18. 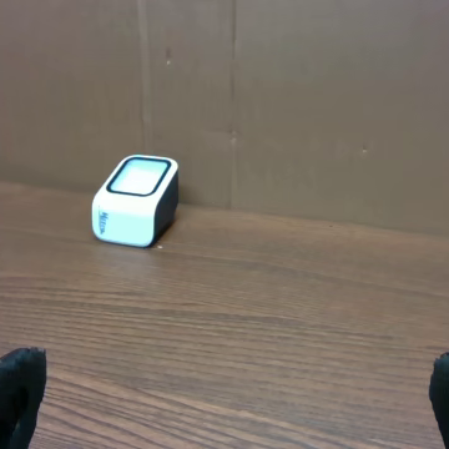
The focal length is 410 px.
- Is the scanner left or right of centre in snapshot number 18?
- left
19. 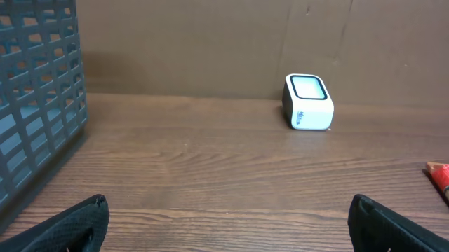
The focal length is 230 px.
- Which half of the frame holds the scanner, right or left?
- right
